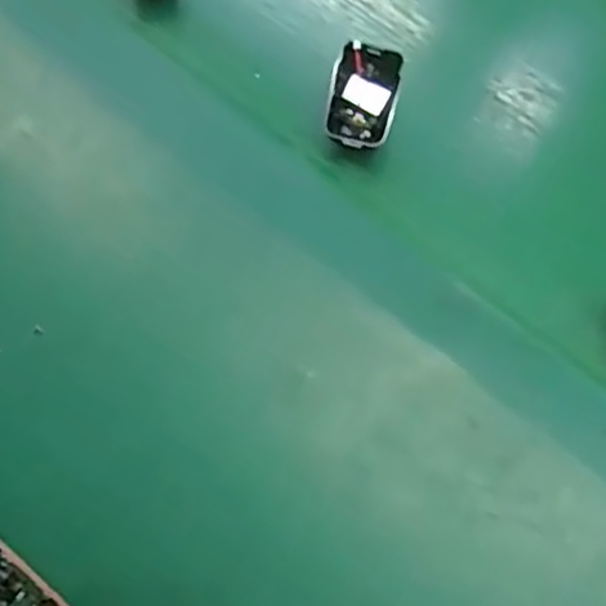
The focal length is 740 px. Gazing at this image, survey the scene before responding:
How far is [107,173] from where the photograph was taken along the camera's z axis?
507mm

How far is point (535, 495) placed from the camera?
0.413 metres

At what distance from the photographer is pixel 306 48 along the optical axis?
57.7cm

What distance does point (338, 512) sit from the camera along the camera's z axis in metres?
0.420

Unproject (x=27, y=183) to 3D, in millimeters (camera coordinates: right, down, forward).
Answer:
(-171, -72, 492)

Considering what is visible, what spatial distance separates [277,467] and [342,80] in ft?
0.861

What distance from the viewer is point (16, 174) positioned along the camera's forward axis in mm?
495

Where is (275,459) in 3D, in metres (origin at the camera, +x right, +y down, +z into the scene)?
(-0.016, 0.093, 0.433)

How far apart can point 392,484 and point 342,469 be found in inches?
1.20

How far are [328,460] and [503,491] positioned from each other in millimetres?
104

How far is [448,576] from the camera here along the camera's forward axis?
1.325ft

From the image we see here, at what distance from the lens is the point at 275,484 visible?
1.403 feet

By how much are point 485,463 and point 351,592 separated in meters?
0.108

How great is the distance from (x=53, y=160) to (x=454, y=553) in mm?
352

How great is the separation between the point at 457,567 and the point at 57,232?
316 mm

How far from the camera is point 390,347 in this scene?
451mm

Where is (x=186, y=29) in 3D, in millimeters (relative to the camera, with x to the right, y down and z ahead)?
(-83, -197, 582)

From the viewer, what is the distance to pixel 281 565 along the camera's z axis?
41.0 centimetres
